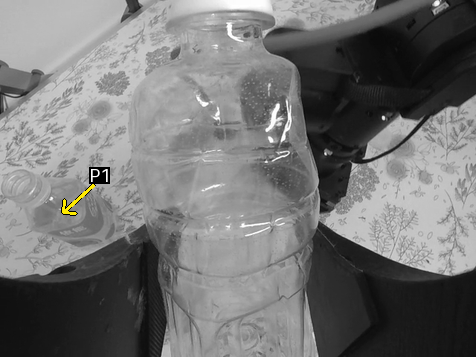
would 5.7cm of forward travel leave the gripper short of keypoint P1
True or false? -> true
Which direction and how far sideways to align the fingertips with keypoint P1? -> 17.9cm to the left
